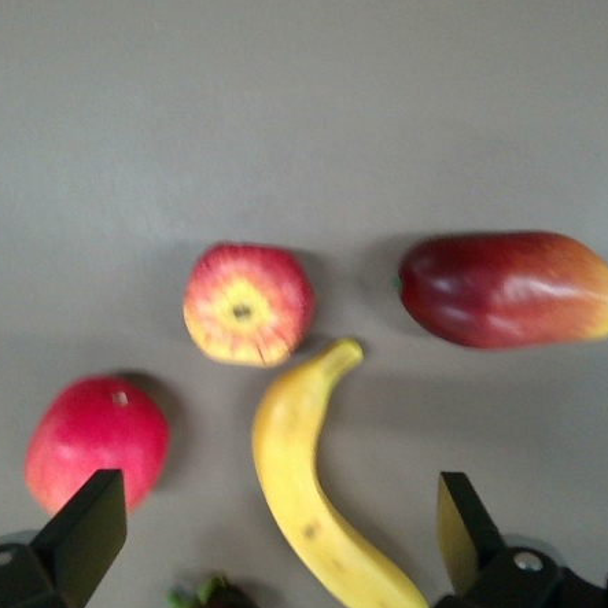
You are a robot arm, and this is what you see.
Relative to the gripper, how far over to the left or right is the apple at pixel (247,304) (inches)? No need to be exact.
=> left 1
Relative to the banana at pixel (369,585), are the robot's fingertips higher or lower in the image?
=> higher
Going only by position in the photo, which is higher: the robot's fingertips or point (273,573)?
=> the robot's fingertips
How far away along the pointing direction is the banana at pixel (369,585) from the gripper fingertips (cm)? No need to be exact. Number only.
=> 14
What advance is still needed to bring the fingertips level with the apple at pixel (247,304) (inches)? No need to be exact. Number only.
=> 4
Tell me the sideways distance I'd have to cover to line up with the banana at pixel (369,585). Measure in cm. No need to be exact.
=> right 4
